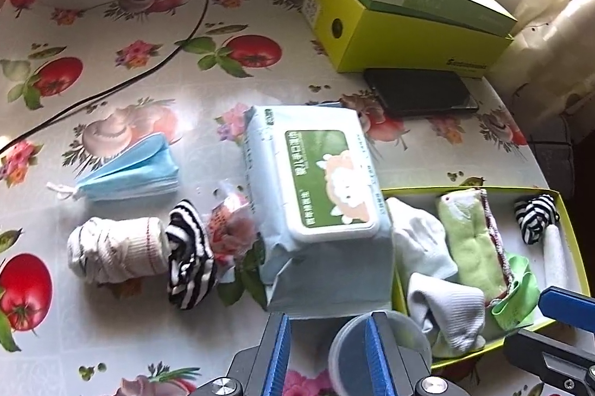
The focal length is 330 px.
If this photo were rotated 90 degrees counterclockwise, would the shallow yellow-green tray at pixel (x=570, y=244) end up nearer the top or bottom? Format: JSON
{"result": "top"}
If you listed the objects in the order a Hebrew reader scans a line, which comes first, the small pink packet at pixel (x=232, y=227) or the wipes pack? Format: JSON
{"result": "the wipes pack"}
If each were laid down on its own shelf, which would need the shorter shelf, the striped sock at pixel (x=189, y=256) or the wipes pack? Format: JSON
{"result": "the striped sock"}
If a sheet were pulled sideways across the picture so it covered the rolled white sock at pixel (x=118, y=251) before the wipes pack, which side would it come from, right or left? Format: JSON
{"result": "left"}
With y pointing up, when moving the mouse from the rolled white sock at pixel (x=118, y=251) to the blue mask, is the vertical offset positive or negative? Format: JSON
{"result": "positive"}
